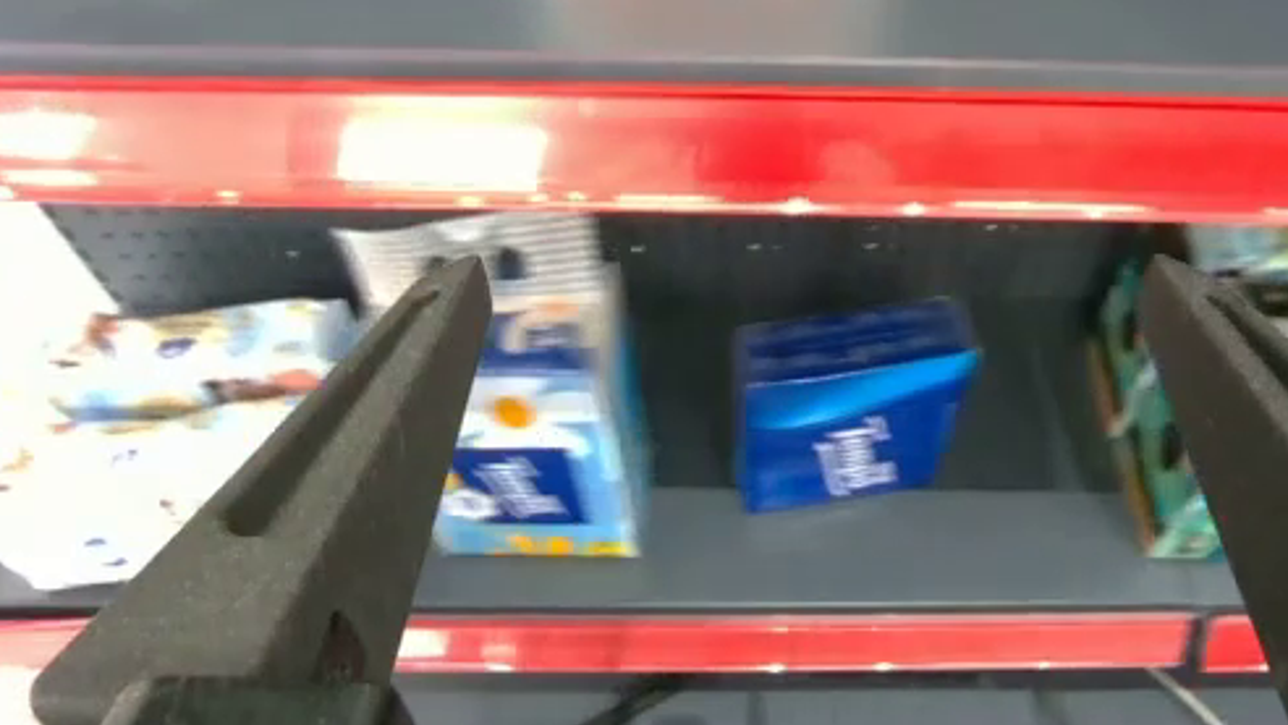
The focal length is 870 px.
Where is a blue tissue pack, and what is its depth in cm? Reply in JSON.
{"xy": [857, 393], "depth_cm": 54.3}
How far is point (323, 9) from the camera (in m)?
0.294
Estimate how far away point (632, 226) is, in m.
0.713
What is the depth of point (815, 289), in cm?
75.5
